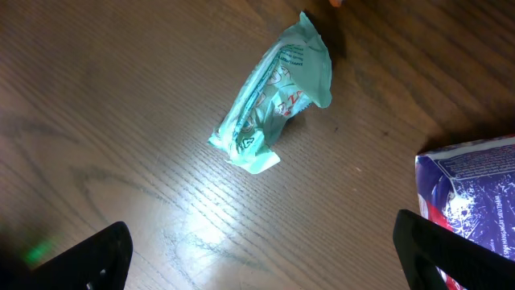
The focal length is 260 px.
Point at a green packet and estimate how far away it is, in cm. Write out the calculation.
Pixel: (273, 105)
Edge pixels: (229, 158), (325, 46)
Size in pixels = √((325 − 229)² + (158 − 46)²) = 148 px
Actual size ≈ 9.9 cm
Depth = focal length × actual size ÷ size in pixels = 260 × 9.9 ÷ 148 = 17.4 cm
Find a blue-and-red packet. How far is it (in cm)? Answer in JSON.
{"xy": [467, 193], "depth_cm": 15.5}
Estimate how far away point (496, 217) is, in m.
0.153
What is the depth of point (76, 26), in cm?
23.3
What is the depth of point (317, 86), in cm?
16.2
